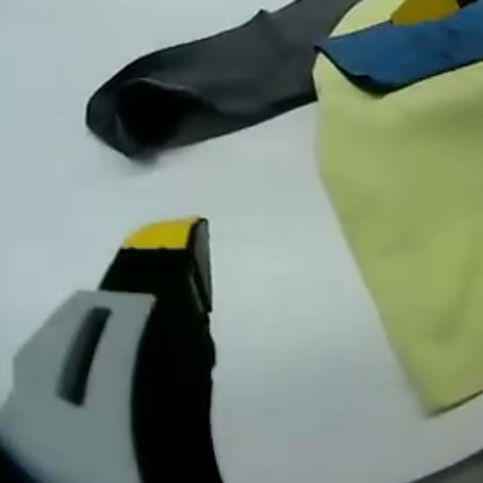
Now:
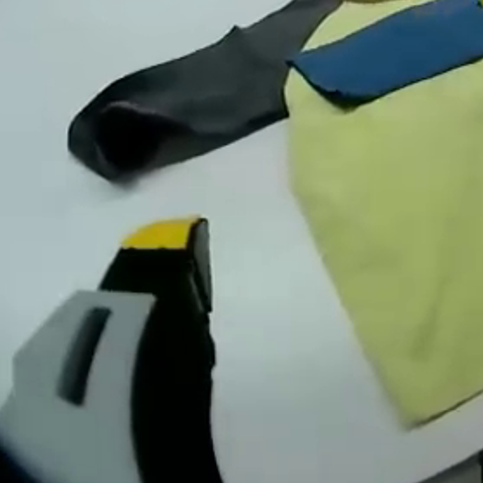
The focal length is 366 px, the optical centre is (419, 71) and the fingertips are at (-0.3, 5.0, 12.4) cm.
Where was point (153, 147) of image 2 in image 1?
[175, 124]
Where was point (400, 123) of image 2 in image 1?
[428, 112]
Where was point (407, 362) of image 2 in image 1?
[431, 347]
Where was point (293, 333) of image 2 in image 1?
[316, 317]
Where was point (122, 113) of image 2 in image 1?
[146, 87]
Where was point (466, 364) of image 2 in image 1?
out of view
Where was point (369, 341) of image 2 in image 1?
[393, 327]
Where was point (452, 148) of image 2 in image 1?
[480, 138]
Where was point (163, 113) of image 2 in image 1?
[189, 89]
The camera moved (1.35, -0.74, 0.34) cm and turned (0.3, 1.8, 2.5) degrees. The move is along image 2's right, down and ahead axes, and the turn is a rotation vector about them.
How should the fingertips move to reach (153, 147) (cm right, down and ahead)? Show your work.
Same point in image 1: (175, 124)
Lens distortion: too large to triangulate
Depth by eye ~ 21.7 cm
Right of the camera ~ -19.9 cm
Down from the camera ~ 5.7 cm
From the fingertips = (right, down, depth) - fingertips = (-19.9, 5.7, 21.7) - (-0.3, 5.0, 12.4) = (-19.6, 0.7, 9.3) cm
Between the fingers? no
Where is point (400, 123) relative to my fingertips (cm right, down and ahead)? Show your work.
Same point in image 1: (428, 112)
Lens distortion: small
Without the rotation = (428, 112) rotated by (-0.3, -1.8, -2.5) degrees = (418, 114)
Shift in x = 418 - 400 = 18 px
Pixels from centre = 418 - 419 = -1 px
Depth = (focal length * move right - pixels from centre * move ahead) / shift = (366 * 1.35 - (-1) * 0.34) / 18 = (494.1 - (-0.34)) / 18 = 494.44 / 18 = 27.5 cm
Right of the camera = (x - centre x) * depth / focal length = (400 - 419) * 27.5 / 366 = -1.4 cm
Down from the camera = (y - centre y) * depth / focal length = (123 - 71) * 27.5 / 366 = 3.9 cm
From the fingertips = (right, down, depth) - fingertips = (-1.4, 3.9, 27.5) - (-0.3, 5.0, 12.4) = (-1.1, -1.1, 15.1) cm
Between the fingers? no
